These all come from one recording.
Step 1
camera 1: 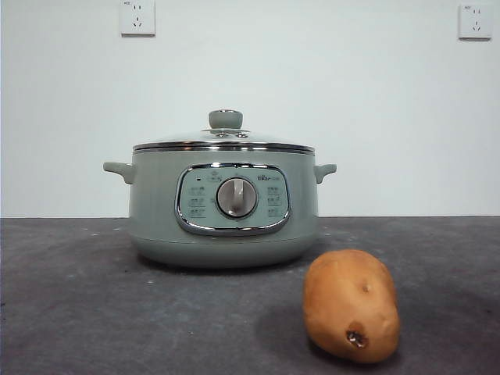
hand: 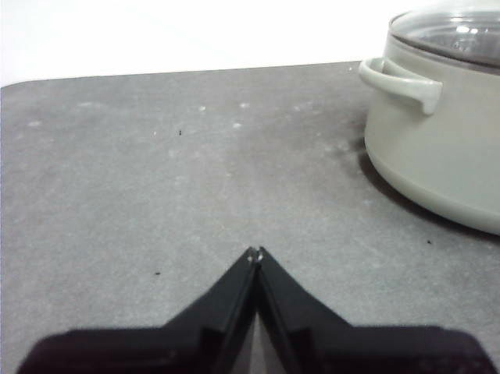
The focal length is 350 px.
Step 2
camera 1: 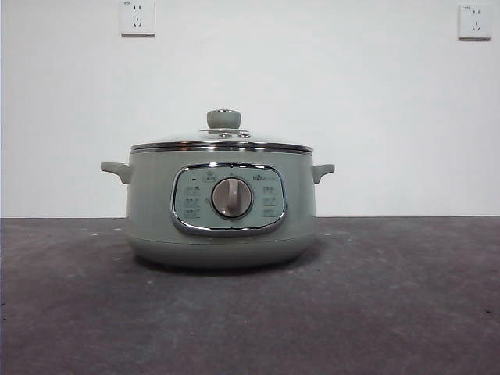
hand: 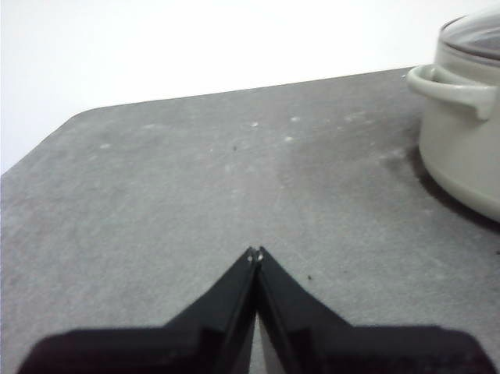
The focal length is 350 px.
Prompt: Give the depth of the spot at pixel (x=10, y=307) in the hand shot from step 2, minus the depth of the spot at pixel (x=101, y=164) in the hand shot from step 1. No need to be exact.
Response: -4 inches.

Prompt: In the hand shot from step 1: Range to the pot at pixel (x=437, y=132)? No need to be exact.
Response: Roughly 10 inches.

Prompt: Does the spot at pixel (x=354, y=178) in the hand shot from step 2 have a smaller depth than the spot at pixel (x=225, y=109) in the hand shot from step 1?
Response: Yes.

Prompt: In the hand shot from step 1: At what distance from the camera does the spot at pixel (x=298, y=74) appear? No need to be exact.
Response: Roughly 26 inches.

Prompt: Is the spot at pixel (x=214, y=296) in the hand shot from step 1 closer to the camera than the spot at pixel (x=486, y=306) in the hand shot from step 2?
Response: Yes.

